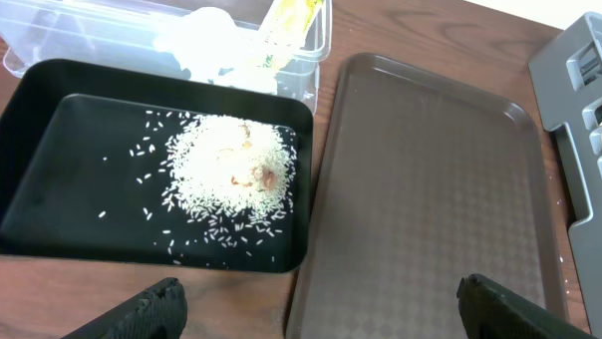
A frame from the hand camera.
> Determine whether the black tray at pixel [75, 118] is positioned to the right of the gripper in the frame.
no
> How far does the hand need to go straight ahead to be even with the black tray at pixel [75, 118]? A rough figure will do. Say it as you would aloud.
two hundred forty-seven millimetres
